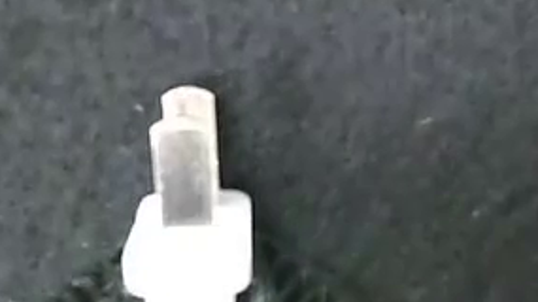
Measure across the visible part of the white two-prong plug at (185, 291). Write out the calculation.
True size: about 1.5 cm
Edge pixels: (127, 291), (242, 291)
Apparent size = 242 - 127 = 115 px
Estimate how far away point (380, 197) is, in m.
0.11
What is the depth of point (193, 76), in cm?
10.9
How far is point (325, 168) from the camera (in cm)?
11.3
